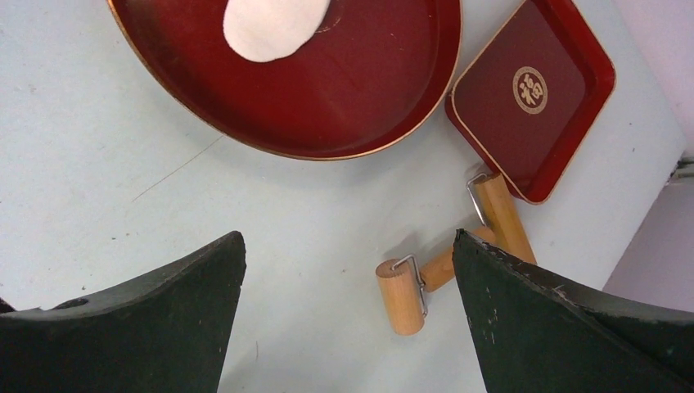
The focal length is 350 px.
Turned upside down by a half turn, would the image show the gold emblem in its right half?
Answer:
No
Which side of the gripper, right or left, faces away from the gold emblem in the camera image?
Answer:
Left
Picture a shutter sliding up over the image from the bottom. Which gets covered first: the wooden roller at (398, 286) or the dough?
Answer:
The wooden roller
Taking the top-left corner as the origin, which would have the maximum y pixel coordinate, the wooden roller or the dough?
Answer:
The wooden roller
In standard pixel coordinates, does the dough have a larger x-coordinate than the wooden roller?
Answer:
No
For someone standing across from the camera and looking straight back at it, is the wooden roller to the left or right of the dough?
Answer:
Left
